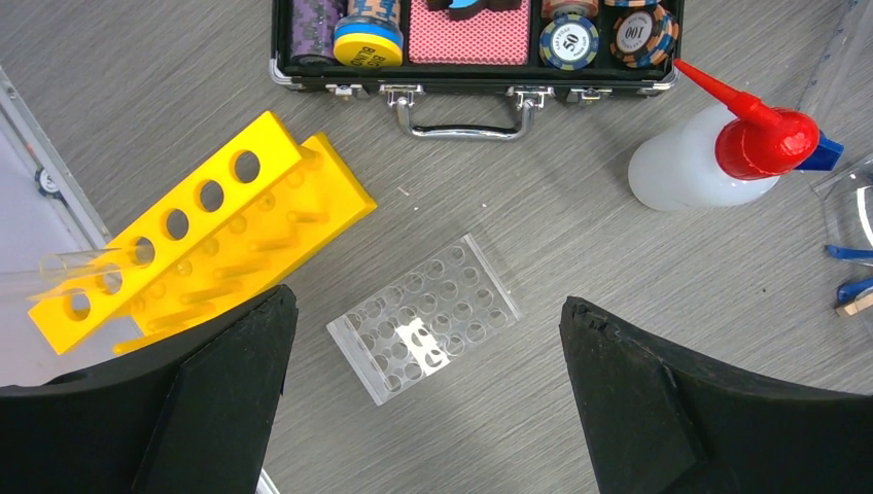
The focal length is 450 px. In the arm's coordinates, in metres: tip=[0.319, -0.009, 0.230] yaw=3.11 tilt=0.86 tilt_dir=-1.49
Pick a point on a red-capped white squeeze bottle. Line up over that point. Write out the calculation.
Red-capped white squeeze bottle: pixel (713, 164)
Where the gripper would land: (465, 267)
Gap right in the picture ≈ 0.140 m
Gap up in the picture ≈ 0.061 m
Picture right, in the arm's axes = (cos(yaw), sin(yaw)) = (cos(3.11), sin(3.11)) = (-1.000, 0.032)
Picture up, in the arm's axes = (-sin(yaw), cos(yaw)) = (-0.032, -1.000)
Move = gap right · picture right + gap up · picture up = 0.140 · (-1.000, 0.032) + 0.061 · (-0.032, -1.000) = (-0.142, -0.057) m
Goal = tip + move = (0.319, -0.009) + (-0.142, -0.057) = (0.177, -0.066) m
Length of the move = √((-0.142)² + (-0.057)²) = 0.153 m
Lined up already (within 0.02 m)? 0.153 ≥ 0.02, so no
